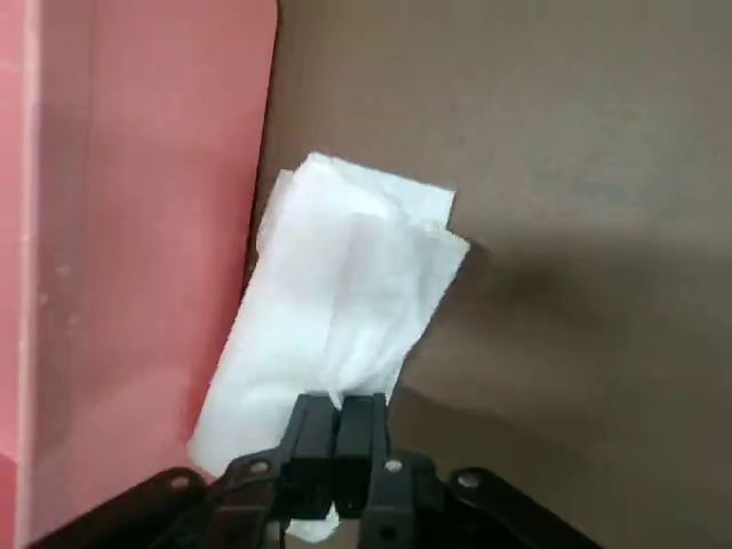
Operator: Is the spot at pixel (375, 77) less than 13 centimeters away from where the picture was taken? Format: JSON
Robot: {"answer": false}
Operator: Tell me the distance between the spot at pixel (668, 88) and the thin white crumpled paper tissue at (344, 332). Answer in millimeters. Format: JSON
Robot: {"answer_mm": 133}
